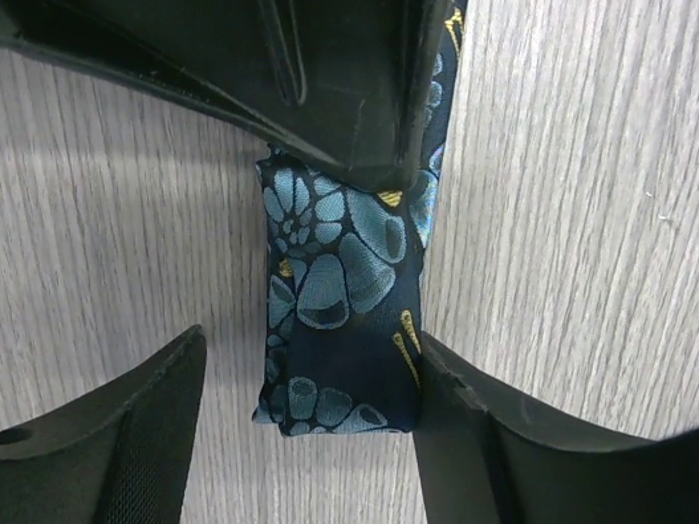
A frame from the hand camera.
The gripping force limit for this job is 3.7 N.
[request] Using depth, how far is the point @ (340, 297) from point (321, 121)? In cm, please. Roughly is fine.
[reply] roughly 4 cm
[request] What's the camera's distance to point (321, 121)? In cm, please. Roughly is fine.
[reply] roughly 10 cm
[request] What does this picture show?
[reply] A close-up of a dark piece of fabric with a blue and yellow pattern, with black gripper parts around it and a pale wood-grain surface behind.
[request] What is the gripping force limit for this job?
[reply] The gripping force limit is 3.7 N.
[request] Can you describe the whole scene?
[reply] The view looks down at a light, streaked wood-grain surface. A folded-looking strip of dark patterned cloth is in the middle, with black gripper fingers on either side near the bottom. Another smooth black part covers some of the top of the view.
[request] Depth of the point @ (340, 297) from the viewer? In cm, please. Roughly is fine.
[reply] roughly 11 cm
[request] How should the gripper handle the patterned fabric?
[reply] Pinch it gently from both sides so it is held securely without snagging or tearing.
